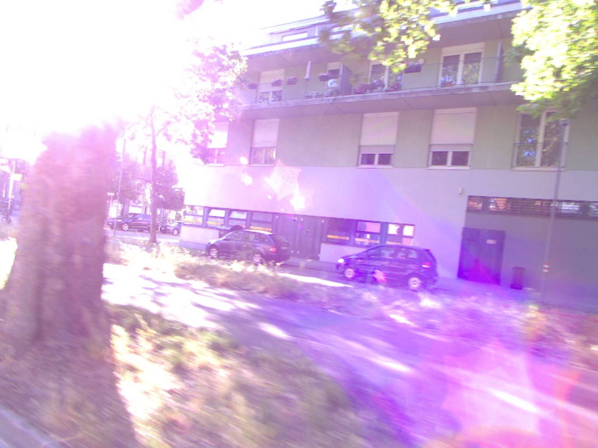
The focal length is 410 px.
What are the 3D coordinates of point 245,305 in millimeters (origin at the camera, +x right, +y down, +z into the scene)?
(-866, 1290, 6750)

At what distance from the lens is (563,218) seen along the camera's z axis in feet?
54.5

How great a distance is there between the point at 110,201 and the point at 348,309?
14.2 feet

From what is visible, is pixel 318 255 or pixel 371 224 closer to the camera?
pixel 371 224

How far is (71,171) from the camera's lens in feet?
12.7

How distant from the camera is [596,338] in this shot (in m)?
5.67

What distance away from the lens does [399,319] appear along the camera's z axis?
6.65 meters

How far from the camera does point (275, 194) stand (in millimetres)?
25018

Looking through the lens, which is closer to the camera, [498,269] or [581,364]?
[581,364]

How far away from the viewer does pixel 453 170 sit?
19310mm

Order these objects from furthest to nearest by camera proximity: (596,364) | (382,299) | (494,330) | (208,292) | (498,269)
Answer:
1. (498,269)
2. (382,299)
3. (208,292)
4. (494,330)
5. (596,364)

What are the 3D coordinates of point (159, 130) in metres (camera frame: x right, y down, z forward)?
(-8.25, -5.33, 25.21)

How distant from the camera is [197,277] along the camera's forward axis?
30.4 feet

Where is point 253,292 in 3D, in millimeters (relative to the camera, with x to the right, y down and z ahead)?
(-890, 1298, 8176)

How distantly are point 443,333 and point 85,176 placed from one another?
5060 millimetres

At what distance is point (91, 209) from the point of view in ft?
12.8

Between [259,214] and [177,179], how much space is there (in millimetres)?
22296

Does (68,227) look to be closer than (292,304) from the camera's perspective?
Yes

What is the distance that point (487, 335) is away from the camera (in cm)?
589

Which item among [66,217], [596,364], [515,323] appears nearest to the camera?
[66,217]

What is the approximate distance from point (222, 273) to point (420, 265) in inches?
276

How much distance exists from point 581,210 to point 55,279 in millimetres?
18596

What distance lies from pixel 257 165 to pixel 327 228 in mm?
6426
